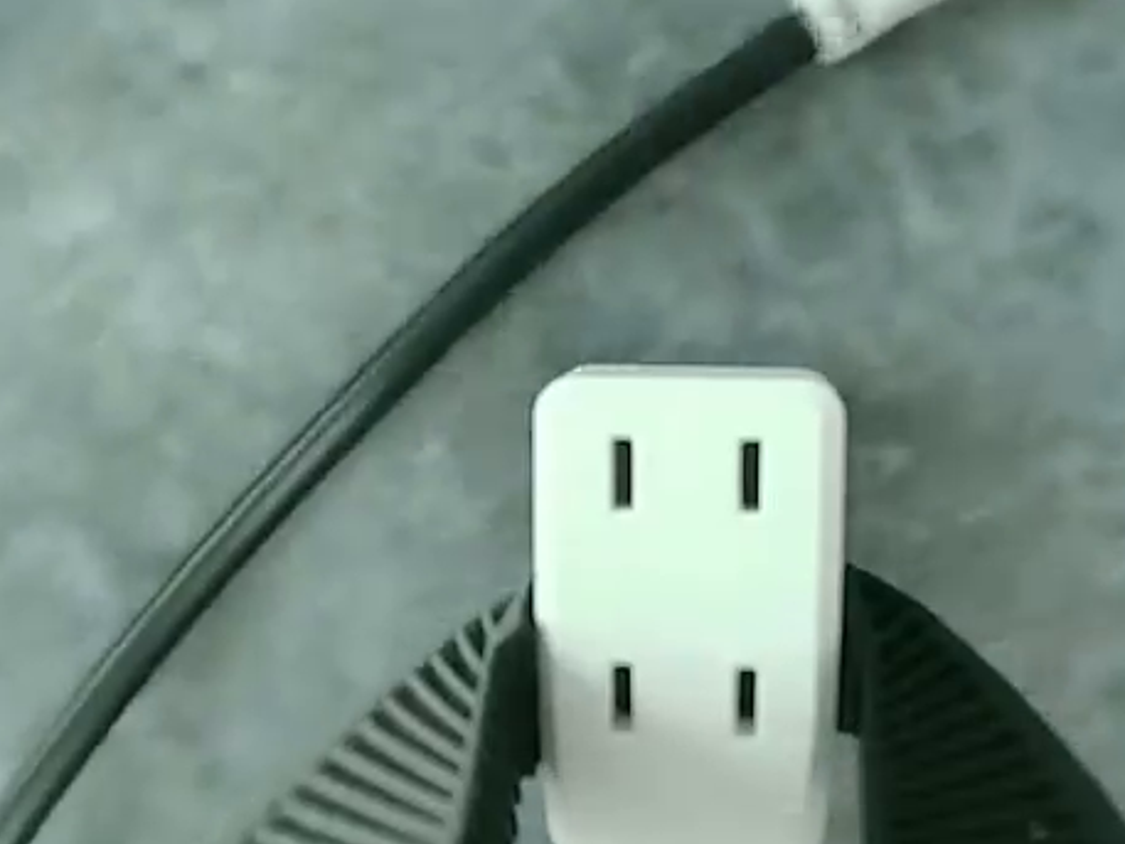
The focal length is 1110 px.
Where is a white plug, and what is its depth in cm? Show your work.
Position in the image: (690, 515)
Edges: (540, 639), (838, 639)
Apparent span = 838 - 540 = 298 px
Actual span ≈ 3.0 cm
Depth = focal length × actual span / apparent span = 1110 × 3.0 / 298 = 11.2 cm
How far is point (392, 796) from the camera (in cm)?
9.0
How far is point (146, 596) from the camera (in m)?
0.133
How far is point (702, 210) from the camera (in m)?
0.119
